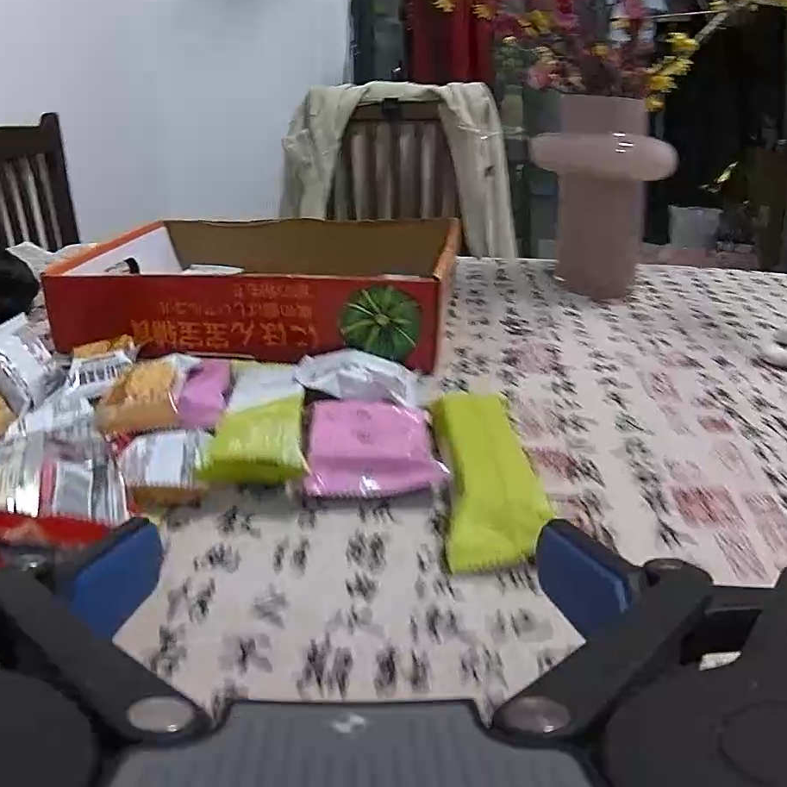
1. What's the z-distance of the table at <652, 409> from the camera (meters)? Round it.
0.39 meters.
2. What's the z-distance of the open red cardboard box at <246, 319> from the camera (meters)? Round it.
0.46 meters.
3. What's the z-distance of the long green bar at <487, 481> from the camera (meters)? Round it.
0.29 meters.
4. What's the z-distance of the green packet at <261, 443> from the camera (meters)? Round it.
0.31 meters.
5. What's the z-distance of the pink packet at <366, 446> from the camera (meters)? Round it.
0.32 meters.
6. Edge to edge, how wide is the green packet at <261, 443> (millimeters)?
My estimate is 47 millimeters.
